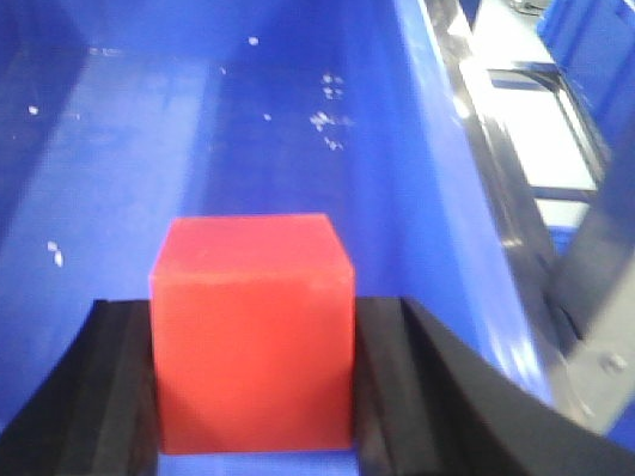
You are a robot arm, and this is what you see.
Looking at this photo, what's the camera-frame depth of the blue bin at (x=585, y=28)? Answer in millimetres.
859 mm
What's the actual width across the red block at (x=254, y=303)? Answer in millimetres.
34 mm
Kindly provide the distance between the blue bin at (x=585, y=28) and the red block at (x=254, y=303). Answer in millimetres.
931 mm
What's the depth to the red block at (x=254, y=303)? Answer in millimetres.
97 mm
